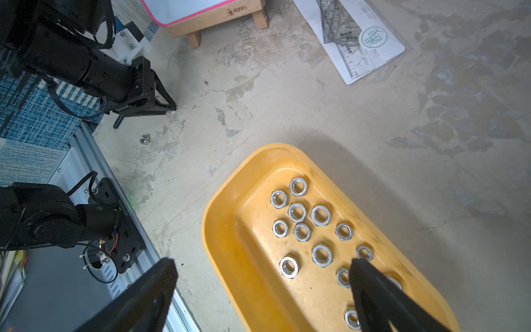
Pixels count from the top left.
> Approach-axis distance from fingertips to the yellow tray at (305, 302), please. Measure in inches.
Approx. 3.0 inches.
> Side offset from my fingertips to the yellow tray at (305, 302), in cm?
Estimate: 5.4 centimetres to the right.
